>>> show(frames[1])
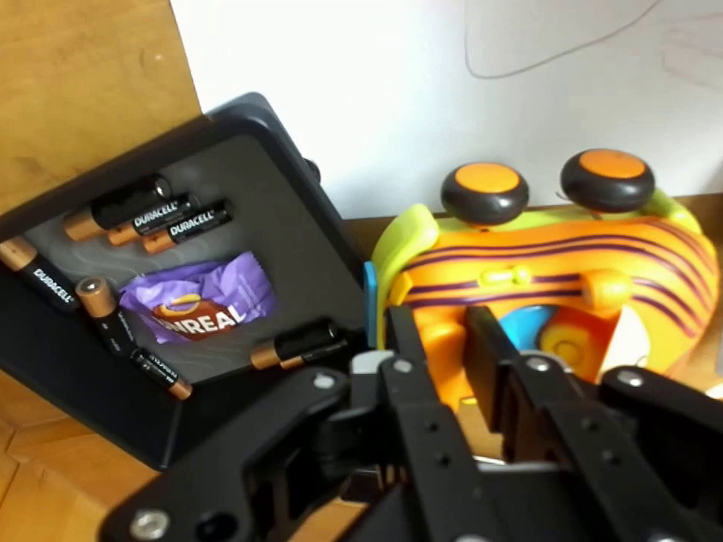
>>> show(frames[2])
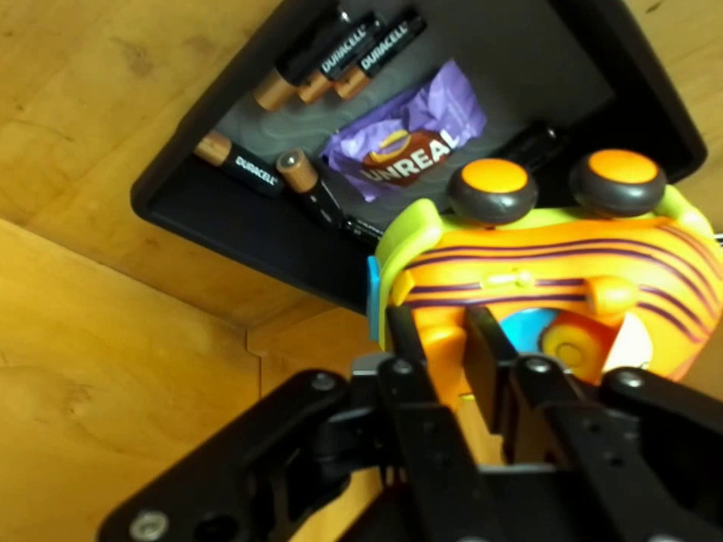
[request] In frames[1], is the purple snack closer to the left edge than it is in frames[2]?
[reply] Yes
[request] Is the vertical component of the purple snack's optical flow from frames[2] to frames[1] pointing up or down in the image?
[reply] Down
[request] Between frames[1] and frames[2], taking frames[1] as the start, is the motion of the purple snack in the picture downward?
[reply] No
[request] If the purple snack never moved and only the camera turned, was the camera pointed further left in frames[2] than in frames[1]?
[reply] Yes
